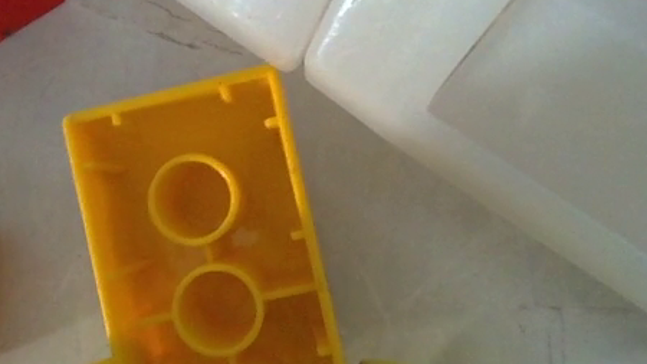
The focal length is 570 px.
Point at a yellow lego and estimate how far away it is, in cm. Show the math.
Location: (197, 216)
Endpoints: (110, 338), (326, 290)
Size in pixels = √((326 - 110)² + (338 - 290)²) = 221 px
Real size ≈ 3.1 cm
Distance from the camera = focal length · real size / size in pixels = 570 · 3.1 / 221 = 8.0 cm
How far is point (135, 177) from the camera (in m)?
0.085
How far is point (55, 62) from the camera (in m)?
0.106
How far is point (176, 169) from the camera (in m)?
0.080
